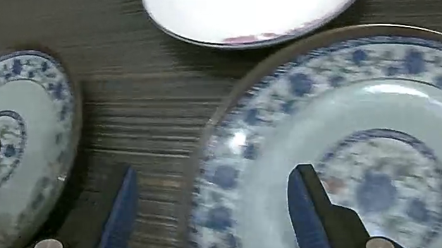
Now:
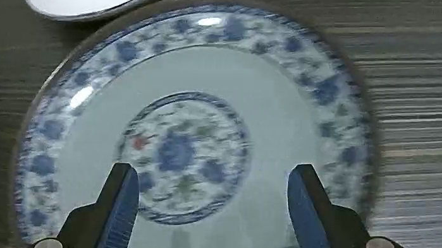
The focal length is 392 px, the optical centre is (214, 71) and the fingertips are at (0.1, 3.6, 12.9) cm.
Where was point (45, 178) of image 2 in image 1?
[224, 234]
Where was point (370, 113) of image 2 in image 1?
out of view
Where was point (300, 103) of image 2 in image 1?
out of view
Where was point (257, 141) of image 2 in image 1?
out of view
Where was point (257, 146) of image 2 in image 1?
out of view
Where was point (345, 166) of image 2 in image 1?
out of view
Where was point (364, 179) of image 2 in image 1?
out of view
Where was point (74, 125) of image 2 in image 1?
[249, 170]
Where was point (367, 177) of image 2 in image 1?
out of view
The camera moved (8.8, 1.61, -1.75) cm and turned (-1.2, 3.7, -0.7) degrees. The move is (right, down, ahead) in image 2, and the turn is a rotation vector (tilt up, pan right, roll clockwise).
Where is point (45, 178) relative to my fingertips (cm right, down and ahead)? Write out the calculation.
Match in image 1: (224, 234)
Lens distortion: too large to triangulate
Depth by eye: about 20.2 cm
Right of the camera: about -9.6 cm
Down from the camera: about 6.1 cm
Offset = (right, down, depth) - fingertips = (-9.6, 6.1, 20.2) - (0.1, 3.6, 12.9) = (-9.7, 2.5, 7.3) cm
Would closing now pinch that exact spot? no
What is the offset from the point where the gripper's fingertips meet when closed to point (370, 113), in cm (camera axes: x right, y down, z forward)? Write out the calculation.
Match in image 1: out of view, so can't triangulate
Depth by eye: about 16.7 cm
Right of the camera: about 7.1 cm
Down from the camera: about 1.9 cm
Offset = (right, down, depth) - fingertips = (7.1, 1.9, 16.7) - (0.1, 3.6, 12.9) = (7.0, -1.7, 3.8) cm
Would closing now pinch that exact spot? no
